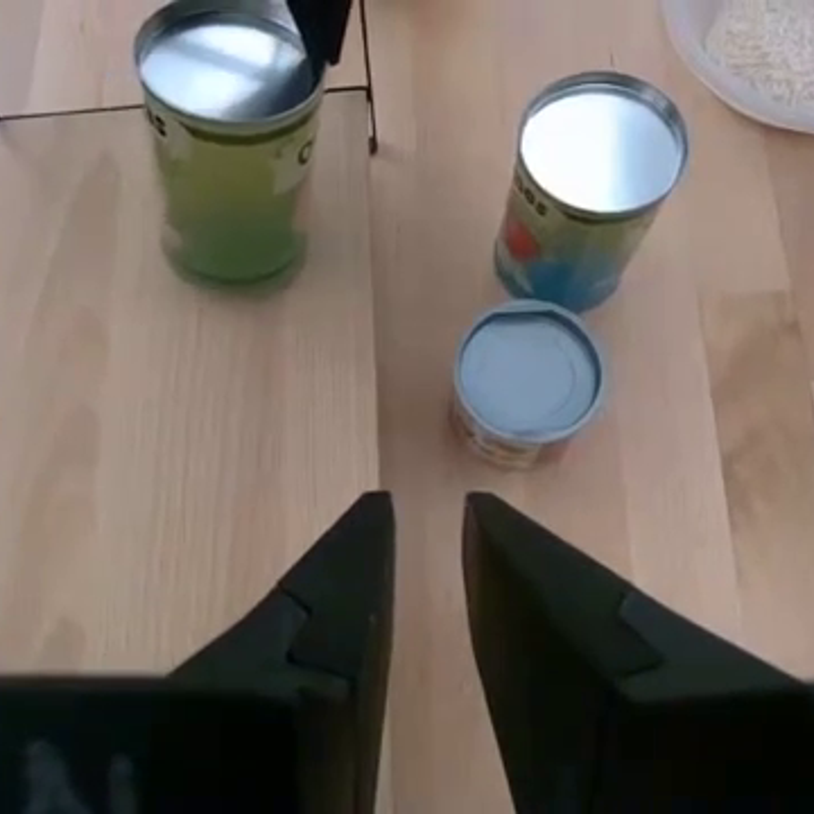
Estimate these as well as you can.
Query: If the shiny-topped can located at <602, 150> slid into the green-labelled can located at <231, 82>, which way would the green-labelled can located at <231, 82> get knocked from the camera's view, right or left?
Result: Left.
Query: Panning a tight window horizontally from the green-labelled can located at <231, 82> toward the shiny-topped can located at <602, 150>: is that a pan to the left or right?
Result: Right.
